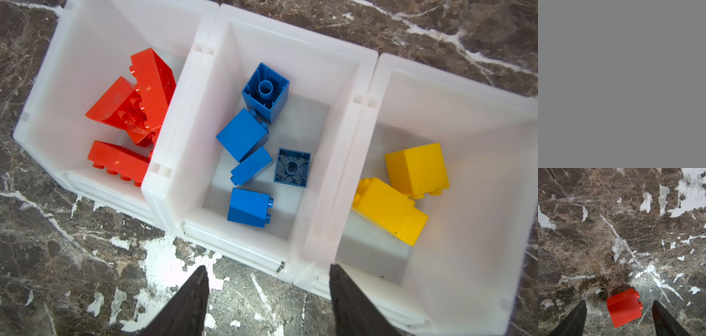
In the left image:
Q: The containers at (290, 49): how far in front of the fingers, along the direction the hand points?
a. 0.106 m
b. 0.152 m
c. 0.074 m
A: a.
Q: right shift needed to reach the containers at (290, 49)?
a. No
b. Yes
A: b.
